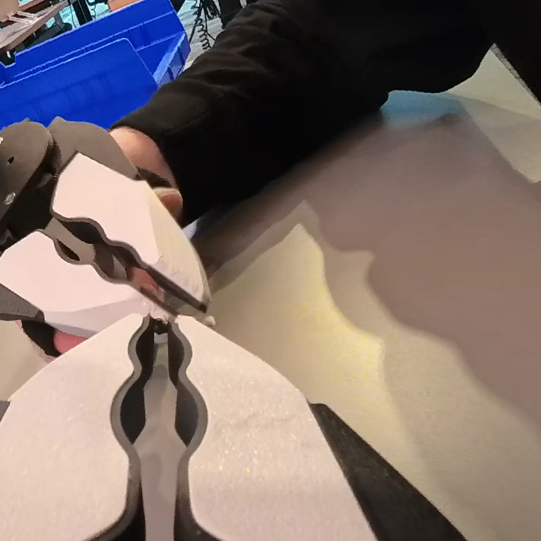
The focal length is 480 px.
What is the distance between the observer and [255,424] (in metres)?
0.087

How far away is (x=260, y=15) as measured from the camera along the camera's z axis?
1.279 feet

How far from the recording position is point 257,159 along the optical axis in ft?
1.283

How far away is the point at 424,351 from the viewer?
24.7 centimetres

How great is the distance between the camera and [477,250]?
0.984 feet

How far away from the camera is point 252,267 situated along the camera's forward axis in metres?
0.334

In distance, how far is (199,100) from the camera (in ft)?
1.147

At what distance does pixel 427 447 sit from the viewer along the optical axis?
205 mm
